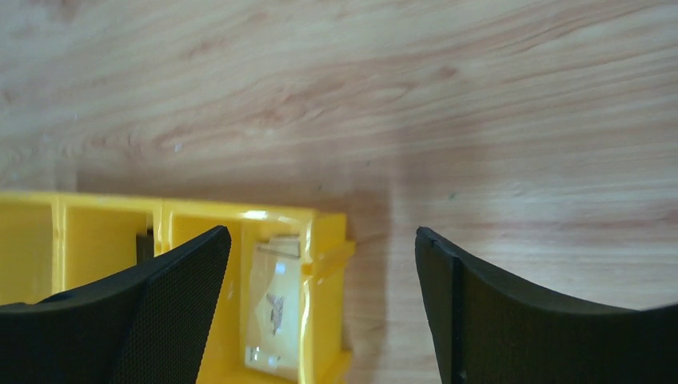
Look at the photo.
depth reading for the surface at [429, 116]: 24.7 centimeters
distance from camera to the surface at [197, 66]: 32.7 centimeters
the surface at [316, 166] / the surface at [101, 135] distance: 26.8 centimeters
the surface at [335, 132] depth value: 27.5 centimeters
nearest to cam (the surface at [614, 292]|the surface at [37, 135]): the surface at [614, 292]
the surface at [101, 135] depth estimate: 38.1 centimeters
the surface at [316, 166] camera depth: 28.2 centimeters
